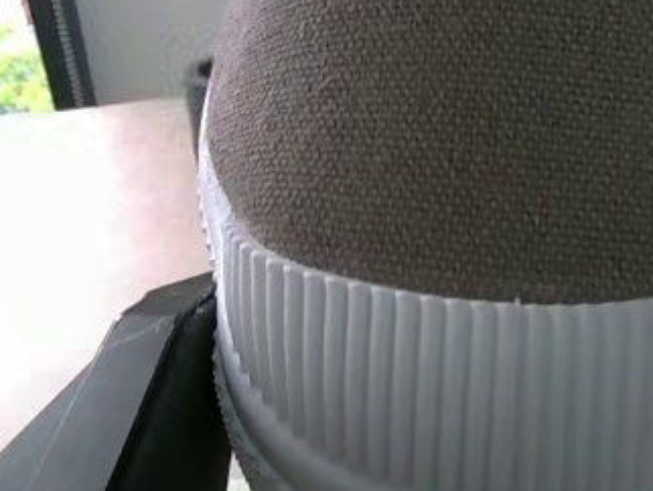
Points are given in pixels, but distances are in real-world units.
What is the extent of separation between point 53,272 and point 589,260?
389 mm

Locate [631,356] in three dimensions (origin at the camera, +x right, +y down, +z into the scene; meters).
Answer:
(0.024, 0.009, 0.061)

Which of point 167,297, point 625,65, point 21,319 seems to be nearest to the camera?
point 625,65

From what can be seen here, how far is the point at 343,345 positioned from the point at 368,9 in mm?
28

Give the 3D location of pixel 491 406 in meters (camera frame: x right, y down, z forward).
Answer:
(0.013, 0.013, 0.062)

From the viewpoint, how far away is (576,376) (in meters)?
0.061

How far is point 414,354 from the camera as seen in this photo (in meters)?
0.063

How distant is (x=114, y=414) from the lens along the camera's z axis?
0.071 metres

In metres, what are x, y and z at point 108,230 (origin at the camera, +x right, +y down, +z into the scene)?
(-0.118, -0.008, 0.452)

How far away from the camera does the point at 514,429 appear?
0.203 feet

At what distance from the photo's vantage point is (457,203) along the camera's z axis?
0.064 meters

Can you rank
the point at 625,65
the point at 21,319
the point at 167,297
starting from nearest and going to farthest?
the point at 625,65
the point at 167,297
the point at 21,319

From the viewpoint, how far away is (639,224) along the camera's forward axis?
62mm

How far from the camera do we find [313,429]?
0.069 meters

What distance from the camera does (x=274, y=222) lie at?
0.233 feet

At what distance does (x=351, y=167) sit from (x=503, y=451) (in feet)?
0.086

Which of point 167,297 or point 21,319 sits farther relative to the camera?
point 21,319

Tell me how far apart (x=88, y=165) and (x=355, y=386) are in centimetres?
48.8

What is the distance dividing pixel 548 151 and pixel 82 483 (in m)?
0.045

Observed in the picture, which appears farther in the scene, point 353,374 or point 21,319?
point 21,319

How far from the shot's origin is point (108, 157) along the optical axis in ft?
1.748

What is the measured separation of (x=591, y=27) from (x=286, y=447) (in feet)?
0.145
